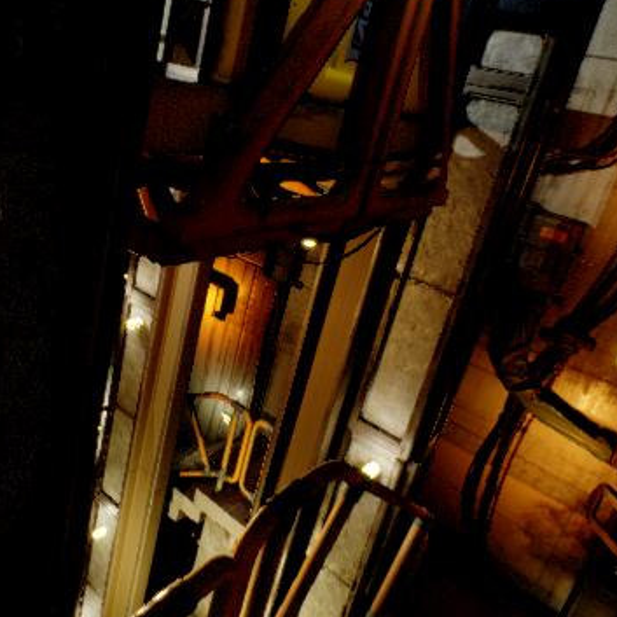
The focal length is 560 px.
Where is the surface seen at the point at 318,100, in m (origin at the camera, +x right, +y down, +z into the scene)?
(0.04, -0.88, 2.32)

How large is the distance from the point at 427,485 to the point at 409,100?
6.04 metres

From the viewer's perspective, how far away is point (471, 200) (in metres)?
4.30

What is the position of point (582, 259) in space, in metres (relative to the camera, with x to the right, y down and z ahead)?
(2.87, -0.57, 6.42)

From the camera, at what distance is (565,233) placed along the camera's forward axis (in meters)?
6.08

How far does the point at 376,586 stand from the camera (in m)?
5.96

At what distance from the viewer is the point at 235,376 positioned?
9.35 meters

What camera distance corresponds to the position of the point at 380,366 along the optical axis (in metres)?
4.98

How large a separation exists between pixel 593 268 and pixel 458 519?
3.61m

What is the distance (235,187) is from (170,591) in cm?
122

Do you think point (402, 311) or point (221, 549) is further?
point (221, 549)

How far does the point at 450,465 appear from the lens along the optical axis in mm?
7722

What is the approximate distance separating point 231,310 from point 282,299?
1105 mm

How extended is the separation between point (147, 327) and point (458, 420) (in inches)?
160

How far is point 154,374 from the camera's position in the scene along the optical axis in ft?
20.9

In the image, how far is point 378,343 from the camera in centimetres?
487

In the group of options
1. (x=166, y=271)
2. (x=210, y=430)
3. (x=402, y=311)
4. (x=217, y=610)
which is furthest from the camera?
(x=210, y=430)

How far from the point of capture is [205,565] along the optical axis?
1759mm

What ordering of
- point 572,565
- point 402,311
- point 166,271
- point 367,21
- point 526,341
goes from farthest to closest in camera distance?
point 572,565
point 526,341
point 166,271
point 402,311
point 367,21

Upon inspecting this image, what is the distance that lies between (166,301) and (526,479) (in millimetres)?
4731

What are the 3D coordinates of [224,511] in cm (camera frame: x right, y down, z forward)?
(-110, 251, 721)

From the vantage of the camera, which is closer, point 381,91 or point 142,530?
point 381,91
